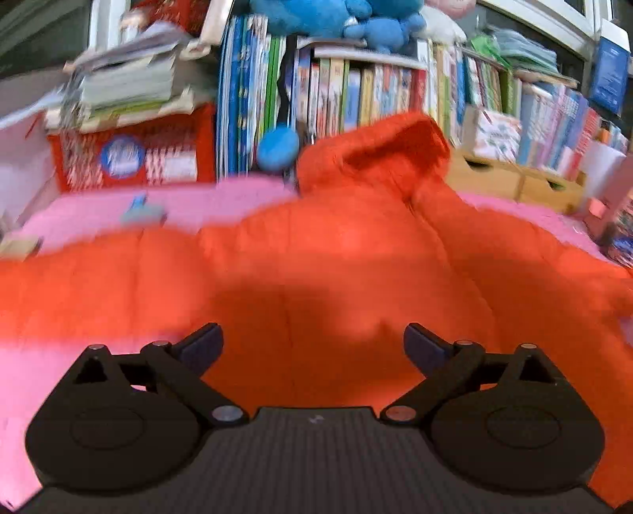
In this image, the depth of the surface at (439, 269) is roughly 257 mm.
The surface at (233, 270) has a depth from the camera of 230 mm.
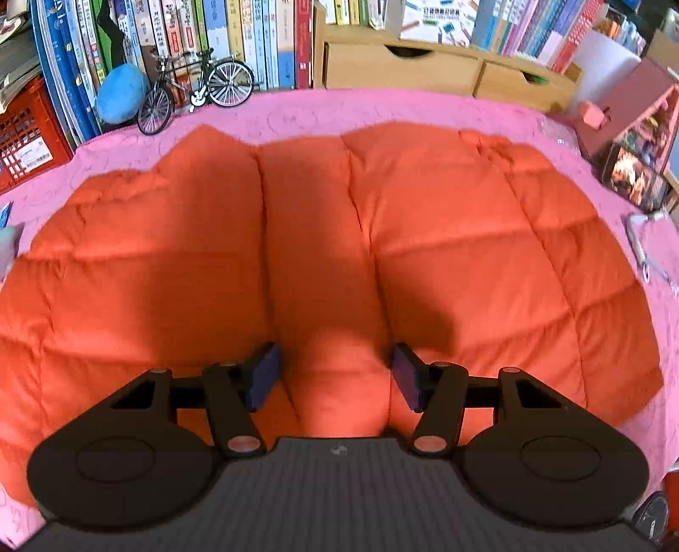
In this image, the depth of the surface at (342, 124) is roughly 338 mm.
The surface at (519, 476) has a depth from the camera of 46 mm.
